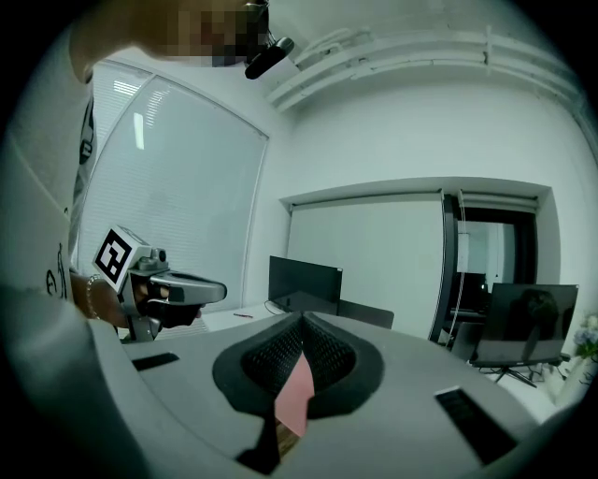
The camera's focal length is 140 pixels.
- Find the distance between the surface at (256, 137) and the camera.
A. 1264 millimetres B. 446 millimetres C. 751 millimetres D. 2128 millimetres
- A
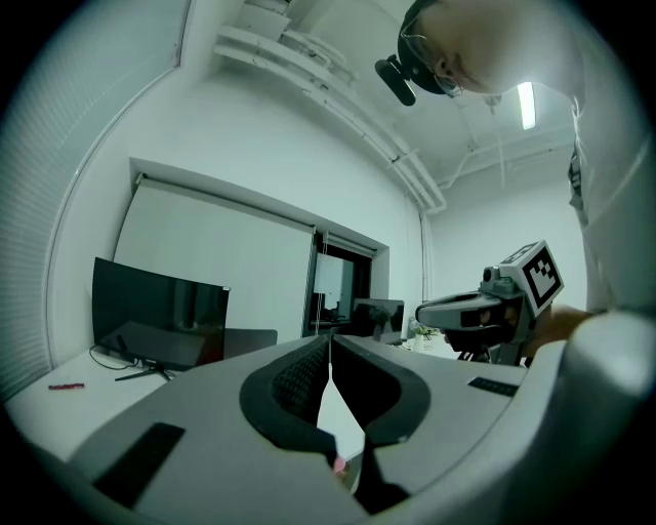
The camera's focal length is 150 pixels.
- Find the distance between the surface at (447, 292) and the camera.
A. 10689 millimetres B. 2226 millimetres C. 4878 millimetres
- B
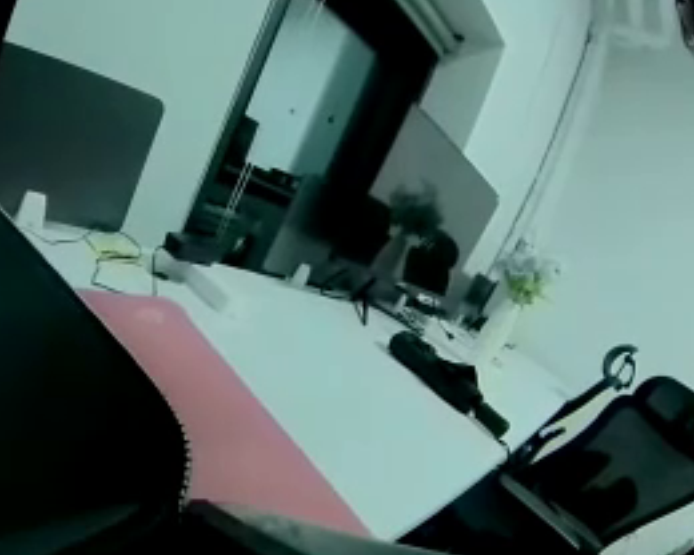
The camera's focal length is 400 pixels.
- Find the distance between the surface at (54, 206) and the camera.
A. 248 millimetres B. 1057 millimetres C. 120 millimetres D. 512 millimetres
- D
